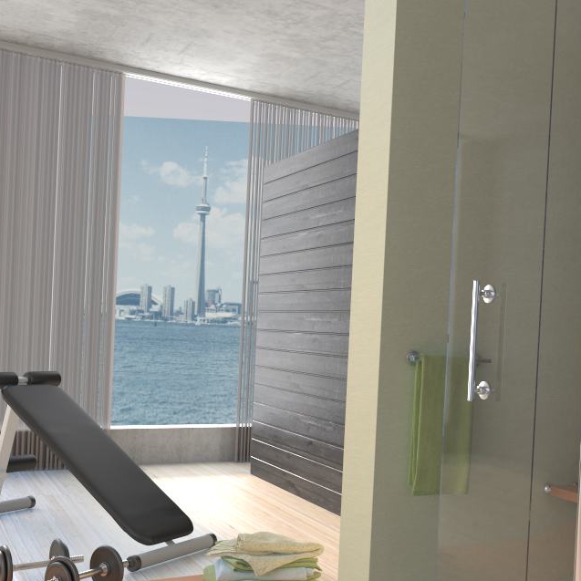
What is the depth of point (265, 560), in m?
3.203
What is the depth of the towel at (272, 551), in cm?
321.8
